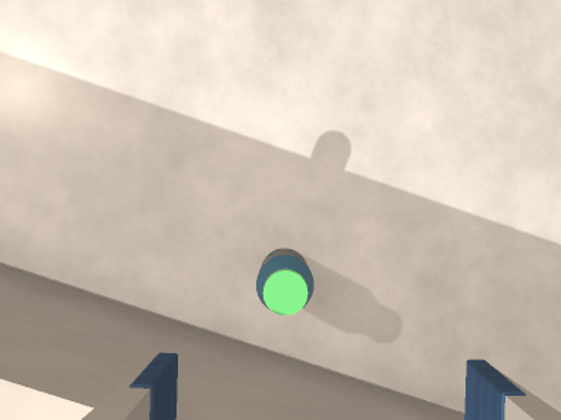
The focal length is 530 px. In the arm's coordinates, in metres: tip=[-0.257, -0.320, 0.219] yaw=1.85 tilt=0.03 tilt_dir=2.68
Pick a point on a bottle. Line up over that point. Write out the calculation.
Bottle: at (285, 284)
Going straight down, the gripper lands at: (299, 291)
Gap right in the picture ≈ -0.009 m
Gap up in the picture ≈ 0.004 m
Picture right, in the arm's axes = (cos(yaw), sin(yaw)) = (cos(1.85), sin(1.85)) = (-0.276, 0.961)
Picture up, in the arm's axes = (-sin(yaw), cos(yaw)) = (-0.961, -0.276)
Move = gap right * picture right + gap up * picture up = -0.009 * (-0.276, 0.961) + 0.004 * (-0.961, -0.276) = (-0.001, -0.010) m
Target = tip + move = (-0.257, -0.320) + (-0.001, -0.010) = (-0.258, -0.330) m
Length of the move = sqrt((-0.001)^2 + (-0.010)^2) = 0.010 m
Already lined up (within 0.02 m)? 0.010 < 0.02, so yes
